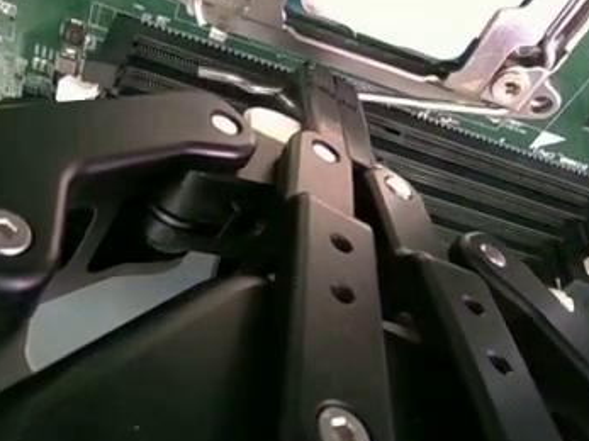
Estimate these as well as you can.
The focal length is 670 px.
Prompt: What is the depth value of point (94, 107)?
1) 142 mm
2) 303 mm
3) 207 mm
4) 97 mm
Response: 4) 97 mm

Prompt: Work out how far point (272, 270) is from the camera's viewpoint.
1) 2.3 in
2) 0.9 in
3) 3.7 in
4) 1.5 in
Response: 3) 3.7 in

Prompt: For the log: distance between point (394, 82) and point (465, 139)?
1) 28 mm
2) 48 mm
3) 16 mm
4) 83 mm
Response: 1) 28 mm

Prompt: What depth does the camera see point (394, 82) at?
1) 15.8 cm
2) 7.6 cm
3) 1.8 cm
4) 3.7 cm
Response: 1) 15.8 cm

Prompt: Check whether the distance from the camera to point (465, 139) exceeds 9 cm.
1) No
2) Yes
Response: 2) Yes

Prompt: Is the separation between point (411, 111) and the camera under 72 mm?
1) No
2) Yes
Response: 1) No

